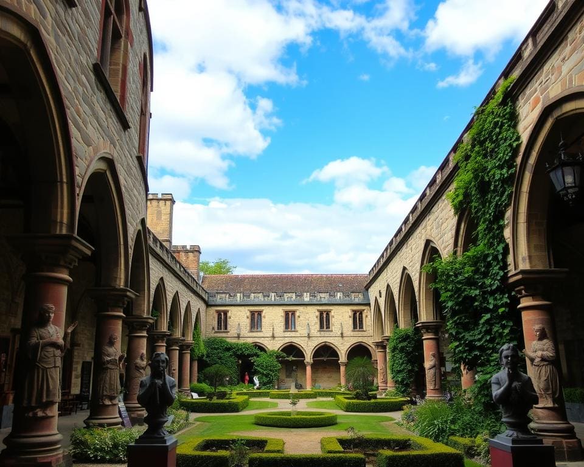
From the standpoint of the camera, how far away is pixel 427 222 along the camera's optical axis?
16.9 meters

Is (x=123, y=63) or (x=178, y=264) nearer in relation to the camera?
(x=123, y=63)

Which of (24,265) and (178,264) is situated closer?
(24,265)

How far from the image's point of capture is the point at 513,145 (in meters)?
9.48

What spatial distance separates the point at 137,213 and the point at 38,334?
6.17 m

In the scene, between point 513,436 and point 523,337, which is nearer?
point 513,436

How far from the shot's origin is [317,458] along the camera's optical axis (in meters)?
8.50

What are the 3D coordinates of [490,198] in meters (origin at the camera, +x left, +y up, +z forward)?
(-3.98, 0.70, 10.35)

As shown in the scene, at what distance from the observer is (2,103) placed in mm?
7742

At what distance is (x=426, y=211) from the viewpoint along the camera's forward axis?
16953mm

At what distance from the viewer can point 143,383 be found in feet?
22.7

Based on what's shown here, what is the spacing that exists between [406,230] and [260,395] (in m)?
15.1

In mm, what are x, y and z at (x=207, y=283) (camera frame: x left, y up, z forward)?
(6891, -4076, 41875)

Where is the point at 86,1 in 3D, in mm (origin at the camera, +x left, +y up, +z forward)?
(3235, 3646, 8102)

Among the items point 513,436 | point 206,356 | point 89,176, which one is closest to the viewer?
point 513,436

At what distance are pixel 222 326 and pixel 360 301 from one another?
10.3 metres

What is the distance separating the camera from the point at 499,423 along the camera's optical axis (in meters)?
9.99

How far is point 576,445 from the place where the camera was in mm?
8305

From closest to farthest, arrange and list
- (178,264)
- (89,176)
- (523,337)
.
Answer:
(89,176), (523,337), (178,264)

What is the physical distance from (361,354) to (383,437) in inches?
1138

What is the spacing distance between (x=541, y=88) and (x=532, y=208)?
2054mm

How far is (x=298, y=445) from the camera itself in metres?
11.7

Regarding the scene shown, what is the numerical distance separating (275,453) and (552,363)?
15.9ft
